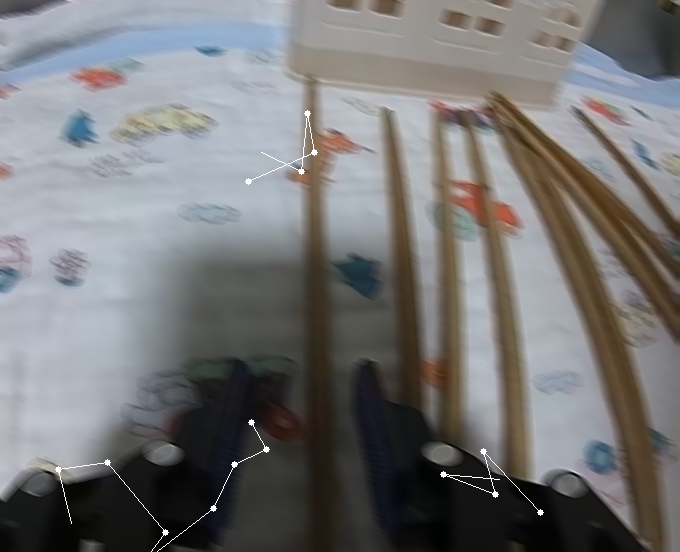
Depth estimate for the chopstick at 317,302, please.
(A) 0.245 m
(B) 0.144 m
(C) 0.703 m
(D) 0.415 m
(B) 0.144 m

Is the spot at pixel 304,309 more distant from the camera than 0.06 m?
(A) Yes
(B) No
(A) Yes

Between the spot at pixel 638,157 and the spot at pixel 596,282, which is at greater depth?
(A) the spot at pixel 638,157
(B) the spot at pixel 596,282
(A) the spot at pixel 638,157

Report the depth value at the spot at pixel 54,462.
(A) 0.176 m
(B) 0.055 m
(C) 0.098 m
(C) 0.098 m

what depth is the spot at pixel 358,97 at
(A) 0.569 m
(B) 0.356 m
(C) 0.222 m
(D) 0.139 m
(C) 0.222 m

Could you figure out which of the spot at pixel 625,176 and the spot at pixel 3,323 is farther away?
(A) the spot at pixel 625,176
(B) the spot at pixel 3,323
(A) the spot at pixel 625,176

